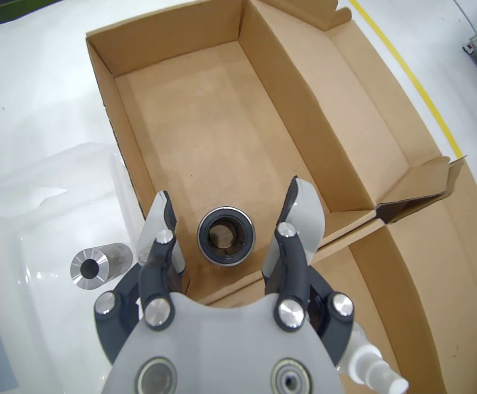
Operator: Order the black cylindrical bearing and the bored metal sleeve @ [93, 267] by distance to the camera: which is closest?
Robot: bored metal sleeve
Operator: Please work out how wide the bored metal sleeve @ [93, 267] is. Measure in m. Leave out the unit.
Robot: 0.035
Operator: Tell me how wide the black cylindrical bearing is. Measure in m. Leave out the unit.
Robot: 0.050
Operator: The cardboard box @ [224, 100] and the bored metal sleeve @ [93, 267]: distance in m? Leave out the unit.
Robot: 0.251
